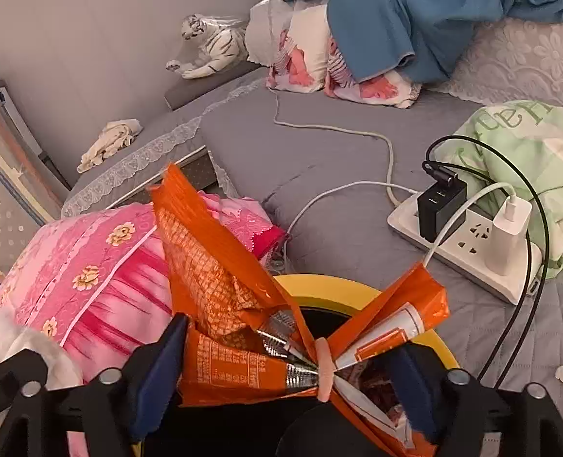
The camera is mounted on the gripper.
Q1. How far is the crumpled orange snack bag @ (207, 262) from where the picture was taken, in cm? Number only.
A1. 9.8

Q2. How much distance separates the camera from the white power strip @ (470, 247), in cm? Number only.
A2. 27.9

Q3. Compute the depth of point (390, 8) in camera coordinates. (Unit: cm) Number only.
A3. 55.8

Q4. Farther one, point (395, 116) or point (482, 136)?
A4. point (395, 116)

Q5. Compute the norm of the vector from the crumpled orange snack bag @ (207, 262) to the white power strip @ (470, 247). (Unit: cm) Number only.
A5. 29.4

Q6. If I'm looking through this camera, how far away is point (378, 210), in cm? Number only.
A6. 40.8

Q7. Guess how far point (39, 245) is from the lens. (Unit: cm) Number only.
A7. 54.7

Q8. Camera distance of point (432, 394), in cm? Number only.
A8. 6.3

